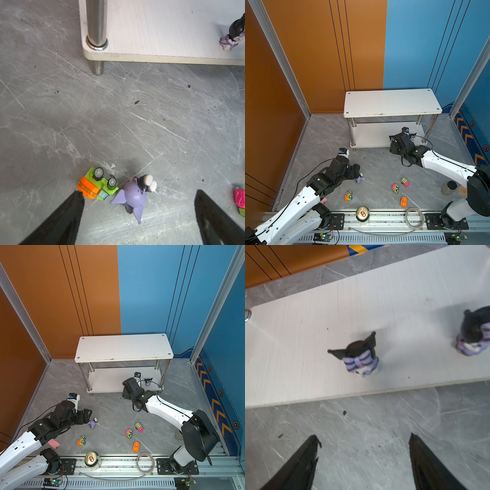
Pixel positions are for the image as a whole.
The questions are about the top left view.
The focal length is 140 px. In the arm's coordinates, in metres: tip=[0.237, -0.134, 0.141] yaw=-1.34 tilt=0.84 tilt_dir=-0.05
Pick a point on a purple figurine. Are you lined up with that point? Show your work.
Purple figurine: pixel (134, 196)
Going straight down, the gripper lands at: (115, 185)
Error right in the image ~ 0.026 m
Error up in the image ~ -0.013 m
Image right, in the arm's axes = (cos(yaw), sin(yaw)) = (cos(-1.34), sin(-1.34)) = (0.229, -0.973)
Image up, in the arm's axes = (-sin(yaw), cos(yaw)) = (0.973, 0.229)
Move = error right * image right + error up * image up = 0.026 * (0.229, -0.973) + (-0.013) * (0.973, 0.229) = (-0.007, -0.028) m
New position = tip + move = (0.237, -0.134) + (-0.007, -0.028) = (0.230, -0.162) m
Distance to move = sqrt((-0.007)**2 + (-0.028)**2) = 0.029 m
Lined up (within 0.02 m)? 0.029 >= 0.02, so no
